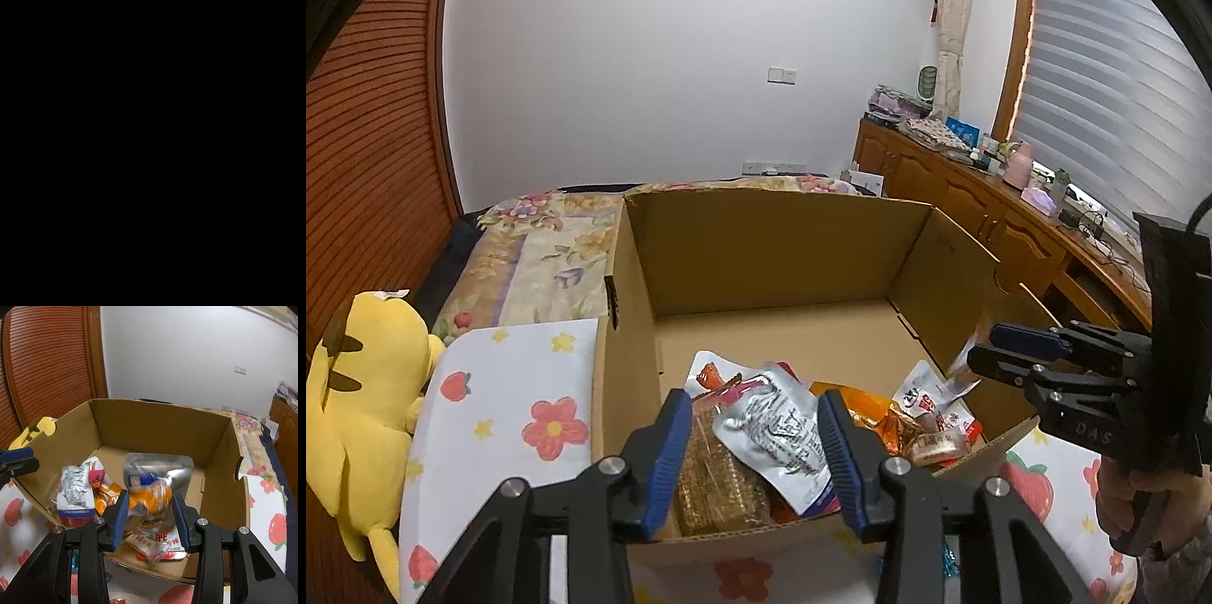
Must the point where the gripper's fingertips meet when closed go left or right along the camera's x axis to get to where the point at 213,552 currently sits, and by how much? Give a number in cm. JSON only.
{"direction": "right", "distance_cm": 2.8}

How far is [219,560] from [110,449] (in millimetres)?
335

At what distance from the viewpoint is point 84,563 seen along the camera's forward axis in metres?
0.043

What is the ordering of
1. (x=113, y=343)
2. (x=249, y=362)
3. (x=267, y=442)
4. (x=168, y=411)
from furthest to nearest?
1. (x=113, y=343)
2. (x=249, y=362)
3. (x=267, y=442)
4. (x=168, y=411)

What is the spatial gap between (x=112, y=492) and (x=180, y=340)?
194.6 cm

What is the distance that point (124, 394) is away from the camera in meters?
2.126

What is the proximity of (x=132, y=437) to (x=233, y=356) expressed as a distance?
1.885 meters

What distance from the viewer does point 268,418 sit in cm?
145.1

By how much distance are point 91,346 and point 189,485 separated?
4.160 feet

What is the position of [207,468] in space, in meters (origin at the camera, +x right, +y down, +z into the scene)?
(0.122, 0.028, 0.276)

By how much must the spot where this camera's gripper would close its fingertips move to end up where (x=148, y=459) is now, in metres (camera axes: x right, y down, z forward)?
(-0.003, -0.035, 0.008)

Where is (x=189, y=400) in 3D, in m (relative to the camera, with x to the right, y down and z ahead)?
(0.576, -0.789, 1.869)

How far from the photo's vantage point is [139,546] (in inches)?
6.23

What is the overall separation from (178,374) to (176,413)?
1.792 meters

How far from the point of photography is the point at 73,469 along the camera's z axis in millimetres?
213

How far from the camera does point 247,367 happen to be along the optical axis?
4.042 ft

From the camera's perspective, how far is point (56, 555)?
0.043 m

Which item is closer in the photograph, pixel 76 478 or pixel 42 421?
pixel 76 478

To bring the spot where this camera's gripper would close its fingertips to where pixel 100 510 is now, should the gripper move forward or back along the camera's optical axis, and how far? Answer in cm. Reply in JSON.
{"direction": "forward", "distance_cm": 8.0}

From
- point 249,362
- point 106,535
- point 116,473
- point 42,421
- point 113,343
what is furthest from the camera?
point 113,343

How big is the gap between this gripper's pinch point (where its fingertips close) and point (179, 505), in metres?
0.039

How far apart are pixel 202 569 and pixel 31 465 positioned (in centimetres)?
18.9

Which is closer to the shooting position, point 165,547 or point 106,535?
point 106,535

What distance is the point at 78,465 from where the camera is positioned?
291 millimetres

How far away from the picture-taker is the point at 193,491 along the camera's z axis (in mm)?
247

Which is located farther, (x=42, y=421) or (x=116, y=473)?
(x=42, y=421)

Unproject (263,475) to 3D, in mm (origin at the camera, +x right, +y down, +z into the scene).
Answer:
(628, 106, 577)
